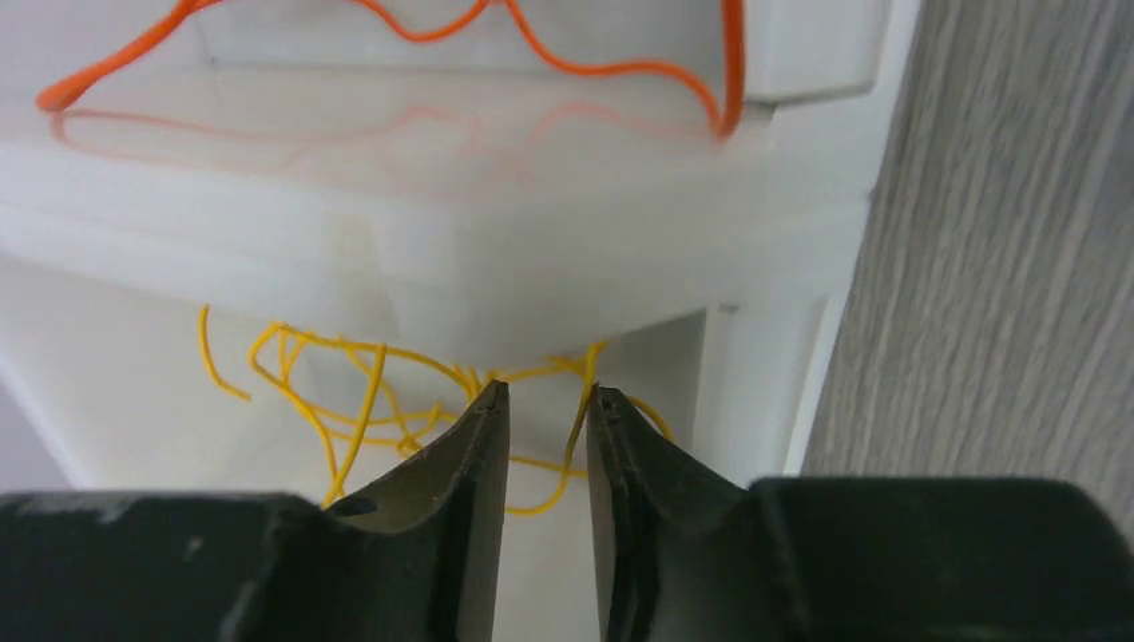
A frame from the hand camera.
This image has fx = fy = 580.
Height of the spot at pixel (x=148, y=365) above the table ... 0.04 m.
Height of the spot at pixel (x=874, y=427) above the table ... 0.00 m.
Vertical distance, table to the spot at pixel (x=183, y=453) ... 0.04 m.
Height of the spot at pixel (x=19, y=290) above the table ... 0.05 m.
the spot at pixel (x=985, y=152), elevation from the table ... 0.00 m.
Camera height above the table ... 0.12 m.
